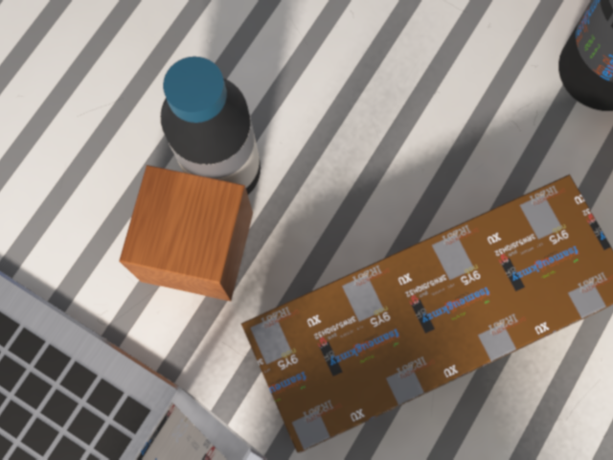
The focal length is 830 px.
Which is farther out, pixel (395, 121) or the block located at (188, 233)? pixel (395, 121)
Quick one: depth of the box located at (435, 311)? about 17.1 inches
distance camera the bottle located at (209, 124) about 16.5 inches
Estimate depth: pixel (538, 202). about 17.7 inches
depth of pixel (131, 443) about 18.7 inches
